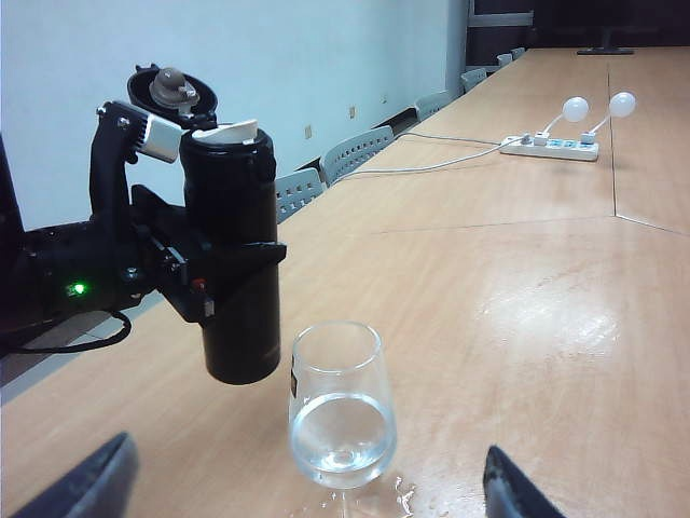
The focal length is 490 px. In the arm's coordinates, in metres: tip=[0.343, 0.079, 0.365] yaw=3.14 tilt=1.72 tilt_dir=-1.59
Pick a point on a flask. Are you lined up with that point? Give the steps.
Flask: pixel (235, 259)
Going straight down, the gripper lands: below the image
Error right in the image ≈ -0.083 m
Error up in the image ≈ 0.247 m
Image right, in the arm's axes = (cos(yaw), sin(yaw)) = (cos(3.14), sin(3.14)) = (-1.000, 0.002)
Image up, in the arm's axes = (-sin(yaw), cos(yaw)) = (-0.002, -1.000)
Move = error right · image right + error up · image up = -0.083 · (-1.000, 0.002) + 0.247 · (-0.002, -1.000) = (0.083, -0.247) m
New position = tip + move = (0.343, 0.079) + (0.083, -0.247) = (0.426, -0.168) m
Distance to move = √(0.083² + (-0.247)²) = 0.261 m
Lined up (within 0.02 m)? 0.261 ≥ 0.02, so no
